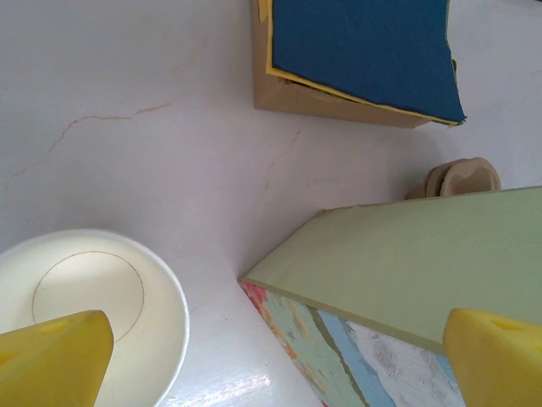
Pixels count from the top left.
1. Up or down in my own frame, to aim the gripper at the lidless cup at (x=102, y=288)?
down
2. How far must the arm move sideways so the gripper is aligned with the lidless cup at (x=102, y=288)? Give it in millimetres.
left: 110
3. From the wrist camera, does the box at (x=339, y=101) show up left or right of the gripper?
right
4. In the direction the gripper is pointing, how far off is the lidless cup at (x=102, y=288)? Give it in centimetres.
9.6
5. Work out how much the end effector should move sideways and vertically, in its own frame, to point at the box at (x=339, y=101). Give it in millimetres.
right: 55; up: 27
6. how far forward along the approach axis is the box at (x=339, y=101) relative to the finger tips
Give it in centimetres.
22.5
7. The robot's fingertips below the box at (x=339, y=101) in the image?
yes
